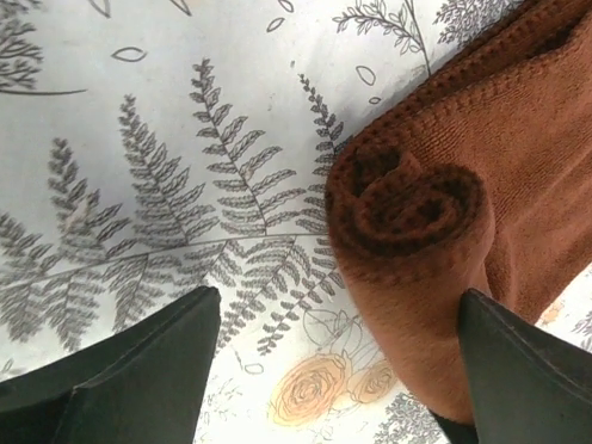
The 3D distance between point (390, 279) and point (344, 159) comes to 4 cm.
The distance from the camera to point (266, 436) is 21 cm.
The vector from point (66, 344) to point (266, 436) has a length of 10 cm.
